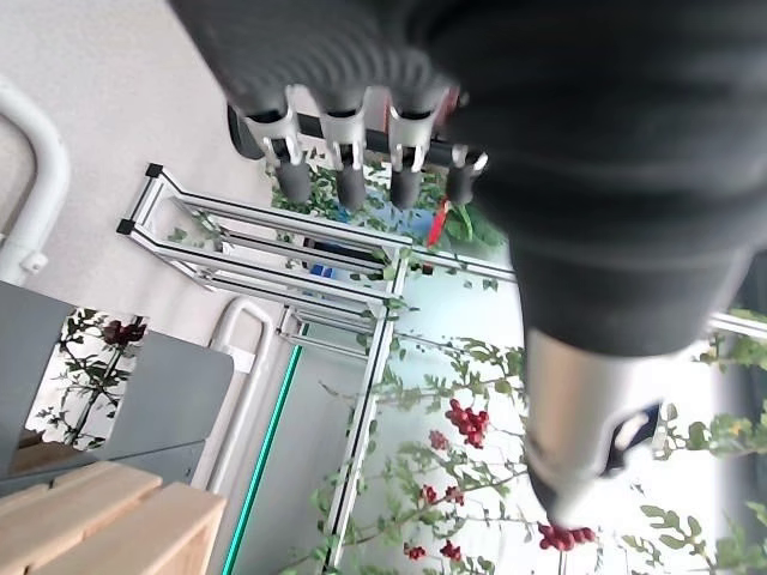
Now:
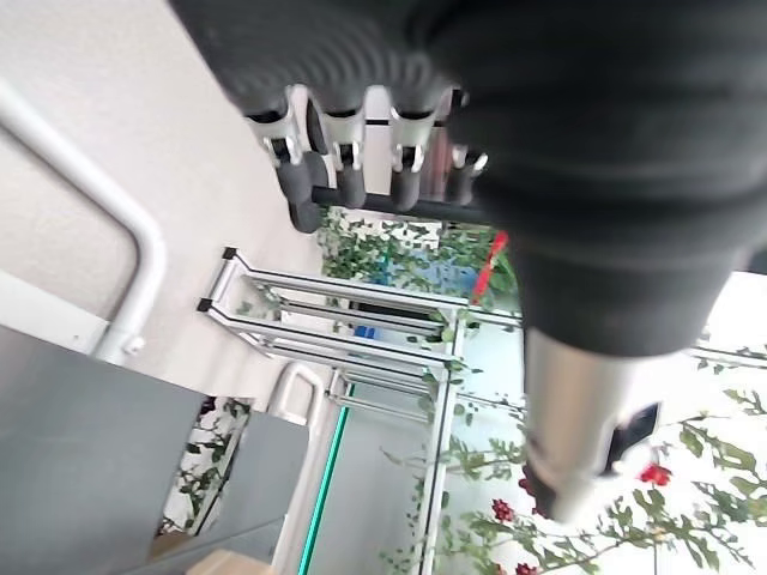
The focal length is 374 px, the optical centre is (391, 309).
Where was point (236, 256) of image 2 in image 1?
[163, 175]
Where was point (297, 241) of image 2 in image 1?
[241, 167]
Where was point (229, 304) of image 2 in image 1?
[156, 229]
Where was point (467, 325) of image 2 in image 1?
[411, 265]
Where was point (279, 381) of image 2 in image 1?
[223, 316]
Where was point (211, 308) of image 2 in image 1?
[134, 231]
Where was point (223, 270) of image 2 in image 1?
[147, 189]
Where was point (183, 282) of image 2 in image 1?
[97, 198]
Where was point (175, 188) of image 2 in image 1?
[80, 86]
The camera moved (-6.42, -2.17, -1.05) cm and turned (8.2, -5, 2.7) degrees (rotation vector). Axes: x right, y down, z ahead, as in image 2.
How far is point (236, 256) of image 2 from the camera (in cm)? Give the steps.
In image 1: (163, 175)
Lens distortion: small
Corrected for the turn = (163, 175) rotated by (-8.2, 5, -2.7) degrees = (209, 247)
Parallax in x = 209 - 236 = -27 px
Pixels from centre = 209 - 391 = -182 px
Depth = (focal length * move right - pixels from centre * move ahead) / parallax = (374 * (-6.42) - (-182) * (-1.05)) / (-27) = (-2401.08 - 191.1) / (-27) = -2592.18 / (-27) = 96.0 cm
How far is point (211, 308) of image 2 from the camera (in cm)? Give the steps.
In image 1: (134, 231)
Lens distortion: small
Corrected for the turn = (134, 231) rotated by (-8.2, 5, -2.7) degrees = (181, 299)
Parallax in x = 181 - 211 = -30 px
Pixels from centre = 181 - 391 = -210 px
Depth = (focal length * move right - pixels from centre * move ahead) / parallax = (374 * (-6.42) - (-210) * (-1.05)) / (-30) = (-2401.08 - 220.5) / (-30) = -2621.58 / (-30) = 87.4 cm
